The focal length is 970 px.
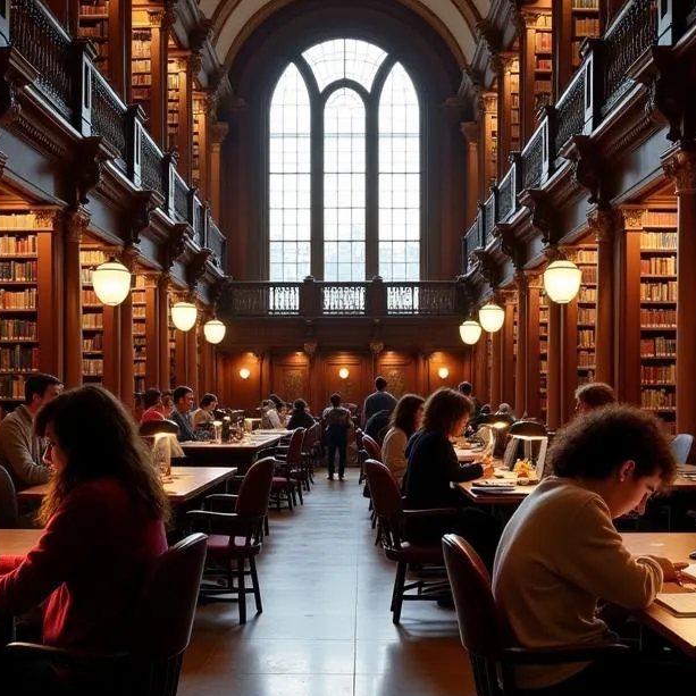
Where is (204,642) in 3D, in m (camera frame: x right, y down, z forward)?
(-0.71, 1.47, 4.80)

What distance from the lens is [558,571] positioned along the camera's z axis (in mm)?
2283

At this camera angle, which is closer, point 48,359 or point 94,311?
point 48,359

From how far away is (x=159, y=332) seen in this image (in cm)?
1281

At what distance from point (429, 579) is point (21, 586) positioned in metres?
4.42

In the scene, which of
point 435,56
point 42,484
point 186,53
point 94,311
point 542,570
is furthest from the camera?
point 435,56

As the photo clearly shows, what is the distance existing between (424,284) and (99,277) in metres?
10.9

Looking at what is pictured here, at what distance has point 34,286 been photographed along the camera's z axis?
875cm

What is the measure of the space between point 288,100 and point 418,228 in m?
3.75

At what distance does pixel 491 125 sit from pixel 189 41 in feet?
17.5

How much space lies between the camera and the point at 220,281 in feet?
58.3

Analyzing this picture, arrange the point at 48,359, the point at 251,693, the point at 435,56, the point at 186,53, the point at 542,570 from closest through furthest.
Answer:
the point at 542,570 → the point at 251,693 → the point at 48,359 → the point at 186,53 → the point at 435,56

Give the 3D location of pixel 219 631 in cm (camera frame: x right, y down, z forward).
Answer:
(-67, 148, 502)

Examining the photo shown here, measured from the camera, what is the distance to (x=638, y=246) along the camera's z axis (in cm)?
860

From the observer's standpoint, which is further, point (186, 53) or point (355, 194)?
point (355, 194)

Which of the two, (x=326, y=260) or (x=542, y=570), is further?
(x=326, y=260)

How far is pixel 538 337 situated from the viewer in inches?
502

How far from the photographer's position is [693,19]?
6453 millimetres

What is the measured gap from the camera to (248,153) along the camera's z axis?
65.5ft

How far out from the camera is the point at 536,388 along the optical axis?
12595 millimetres

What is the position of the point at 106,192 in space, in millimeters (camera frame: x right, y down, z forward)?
(-2448, -1571, 9880)

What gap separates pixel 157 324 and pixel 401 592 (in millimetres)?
8210

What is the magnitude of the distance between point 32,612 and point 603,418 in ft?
7.59
